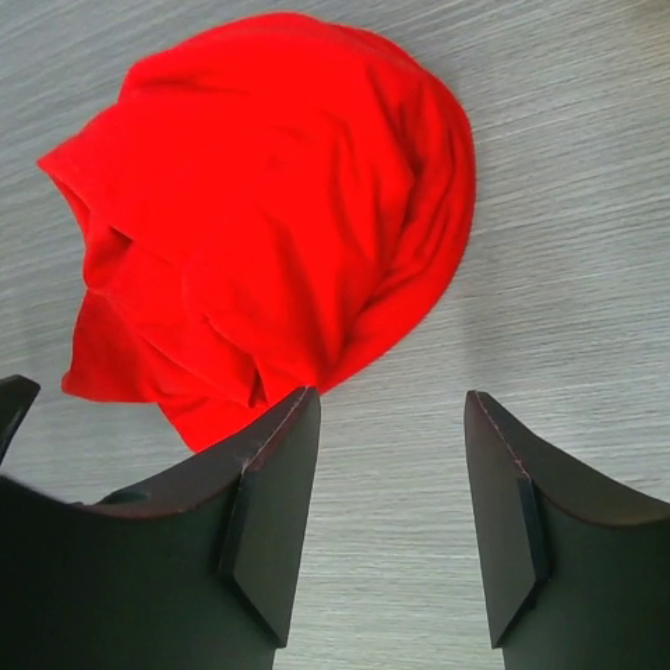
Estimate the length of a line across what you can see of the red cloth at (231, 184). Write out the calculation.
Physical size ≈ 18.7 cm
Endpoints: (168, 50), (328, 388)
Size in pixels = √((328 − 168)² + (388 − 50)²) = 374 px
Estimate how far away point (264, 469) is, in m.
0.090
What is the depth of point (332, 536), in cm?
32.2
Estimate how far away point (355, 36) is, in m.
0.254
